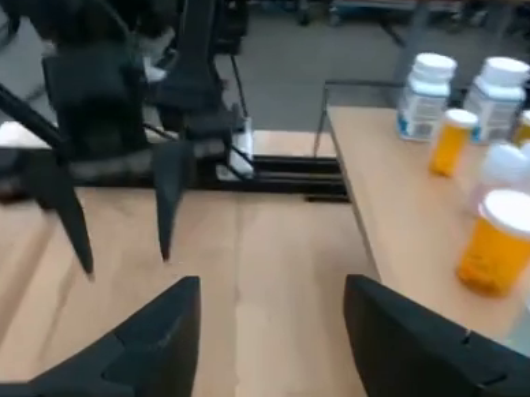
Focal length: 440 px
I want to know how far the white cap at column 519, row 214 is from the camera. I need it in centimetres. I'd estimate 27.8cm.
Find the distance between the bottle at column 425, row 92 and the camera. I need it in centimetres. About 44.4cm from the camera.
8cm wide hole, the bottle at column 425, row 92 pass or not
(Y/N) Y
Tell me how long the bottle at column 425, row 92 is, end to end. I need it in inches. Roughly 3.4in.
